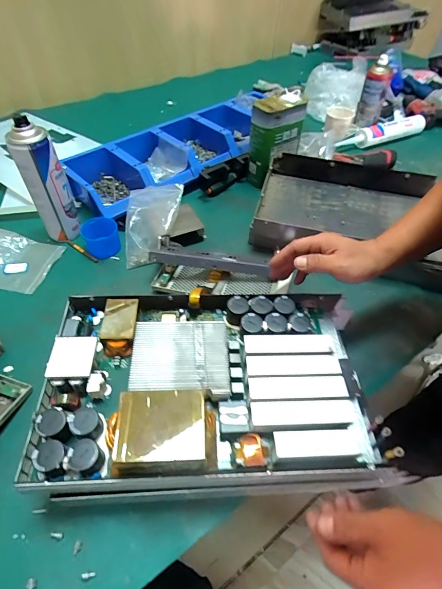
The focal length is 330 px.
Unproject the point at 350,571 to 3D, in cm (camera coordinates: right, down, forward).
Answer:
(11.0, 23.6, 28.5)

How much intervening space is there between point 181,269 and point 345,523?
1.404 ft

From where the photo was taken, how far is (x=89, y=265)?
0.628 m

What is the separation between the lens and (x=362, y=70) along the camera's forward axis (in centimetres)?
116.4

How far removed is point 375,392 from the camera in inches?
19.51

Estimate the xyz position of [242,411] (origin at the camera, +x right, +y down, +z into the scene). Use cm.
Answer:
(2.3, 12.9, 36.8)

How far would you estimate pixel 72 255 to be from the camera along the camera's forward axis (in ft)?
2.088

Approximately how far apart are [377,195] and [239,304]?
1.524 ft

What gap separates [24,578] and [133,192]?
58.6cm

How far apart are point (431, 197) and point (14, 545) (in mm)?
619

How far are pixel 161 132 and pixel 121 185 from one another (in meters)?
0.175

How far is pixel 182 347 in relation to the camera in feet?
1.318

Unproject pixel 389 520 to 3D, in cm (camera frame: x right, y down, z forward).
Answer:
(14.5, 19.5, 28.8)

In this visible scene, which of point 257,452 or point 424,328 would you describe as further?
point 424,328

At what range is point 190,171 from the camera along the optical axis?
769mm

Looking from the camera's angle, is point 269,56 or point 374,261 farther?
point 269,56

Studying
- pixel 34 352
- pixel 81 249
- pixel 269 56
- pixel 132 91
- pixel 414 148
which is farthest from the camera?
pixel 269 56

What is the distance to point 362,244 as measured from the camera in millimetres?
420

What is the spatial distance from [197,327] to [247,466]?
16.6 cm

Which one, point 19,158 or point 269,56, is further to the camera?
point 269,56

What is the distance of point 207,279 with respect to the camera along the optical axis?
578 mm

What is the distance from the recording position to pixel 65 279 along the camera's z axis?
60.2 centimetres

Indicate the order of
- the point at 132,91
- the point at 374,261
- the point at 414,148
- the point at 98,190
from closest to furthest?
the point at 374,261
the point at 98,190
the point at 414,148
the point at 132,91
